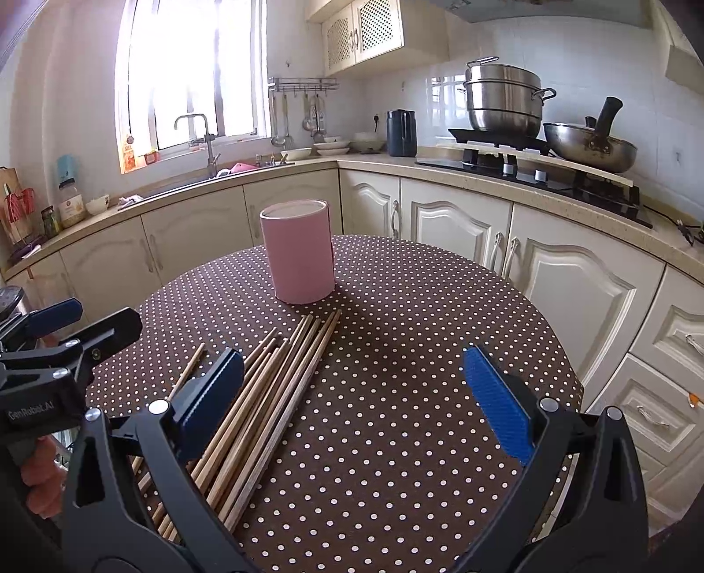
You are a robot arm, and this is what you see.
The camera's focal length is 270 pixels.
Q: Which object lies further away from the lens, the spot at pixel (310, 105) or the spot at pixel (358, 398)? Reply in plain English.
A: The farther one is the spot at pixel (310, 105).
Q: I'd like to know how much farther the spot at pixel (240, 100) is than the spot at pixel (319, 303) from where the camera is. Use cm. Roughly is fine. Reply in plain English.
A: It's 97 centimetres deeper.
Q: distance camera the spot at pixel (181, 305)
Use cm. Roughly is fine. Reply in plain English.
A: The depth is 34 centimetres.
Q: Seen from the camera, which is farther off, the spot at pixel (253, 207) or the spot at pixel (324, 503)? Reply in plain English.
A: The spot at pixel (253, 207) is farther.
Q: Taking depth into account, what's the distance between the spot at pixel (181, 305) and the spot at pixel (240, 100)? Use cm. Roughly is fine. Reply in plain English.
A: Around 159 centimetres.
